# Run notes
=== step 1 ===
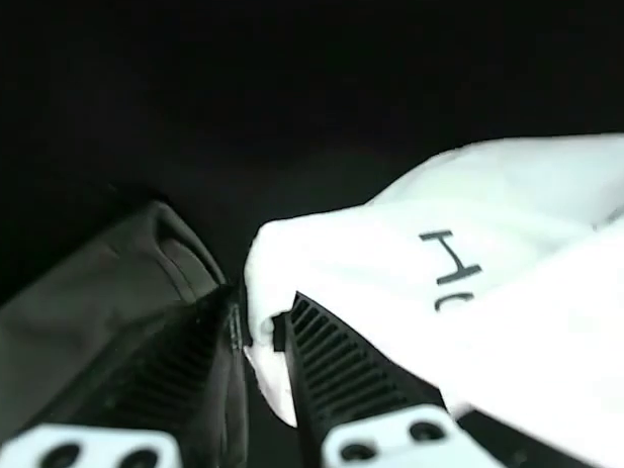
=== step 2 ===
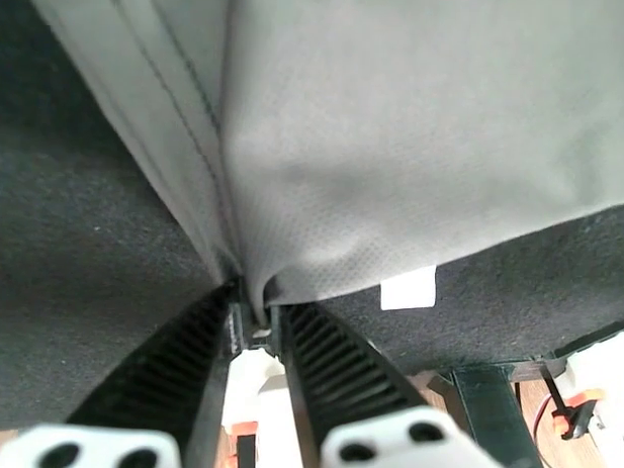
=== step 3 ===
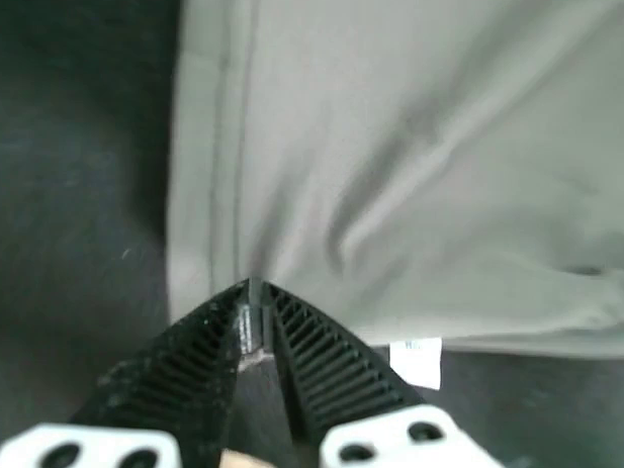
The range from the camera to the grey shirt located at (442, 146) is 168mm.
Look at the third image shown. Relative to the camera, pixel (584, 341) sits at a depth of 176mm.
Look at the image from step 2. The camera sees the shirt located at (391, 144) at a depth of 119mm.
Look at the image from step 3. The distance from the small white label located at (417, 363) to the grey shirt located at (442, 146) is 84mm.
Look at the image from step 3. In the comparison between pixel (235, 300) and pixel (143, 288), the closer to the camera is pixel (235, 300).
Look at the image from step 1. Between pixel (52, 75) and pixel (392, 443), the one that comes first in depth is pixel (392, 443).
